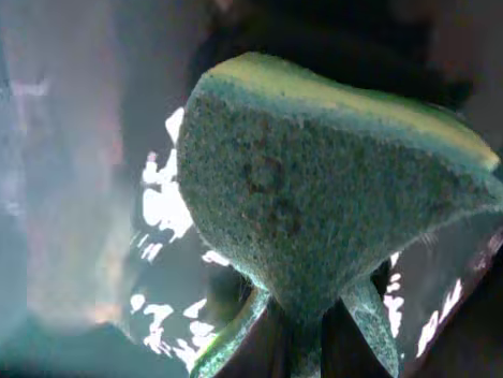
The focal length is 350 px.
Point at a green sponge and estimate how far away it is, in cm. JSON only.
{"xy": [330, 168], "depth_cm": 7.0}
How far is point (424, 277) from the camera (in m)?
0.120
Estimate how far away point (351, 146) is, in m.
0.069
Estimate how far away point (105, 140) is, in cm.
10.1
